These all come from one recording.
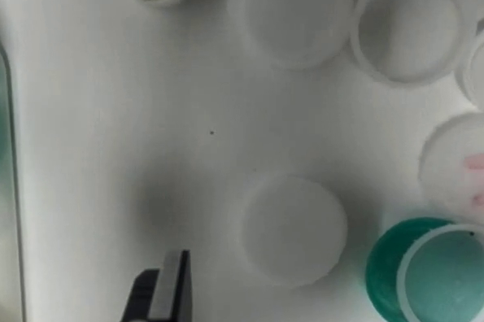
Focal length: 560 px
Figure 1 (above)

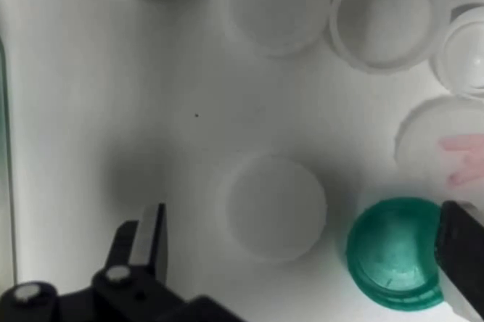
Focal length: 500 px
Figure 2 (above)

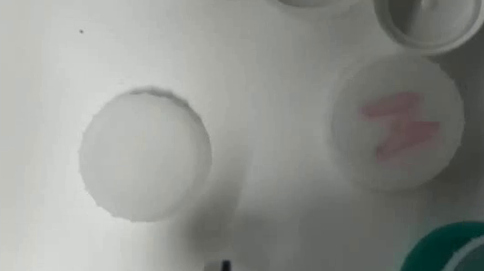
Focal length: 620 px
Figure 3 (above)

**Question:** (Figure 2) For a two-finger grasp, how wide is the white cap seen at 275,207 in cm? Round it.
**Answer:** 4 centimetres

